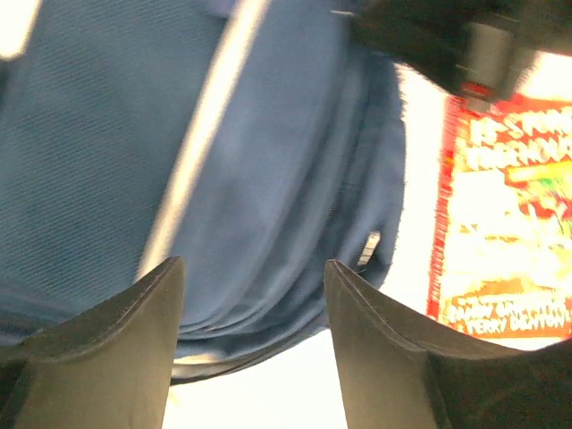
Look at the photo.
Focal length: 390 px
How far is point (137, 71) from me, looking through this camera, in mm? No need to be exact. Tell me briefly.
205 mm.
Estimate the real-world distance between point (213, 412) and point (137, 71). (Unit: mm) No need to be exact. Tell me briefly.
250 mm
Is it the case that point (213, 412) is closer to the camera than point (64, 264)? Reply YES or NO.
NO.
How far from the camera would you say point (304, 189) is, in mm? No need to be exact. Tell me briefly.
Point (304, 189) sits about 230 mm away.
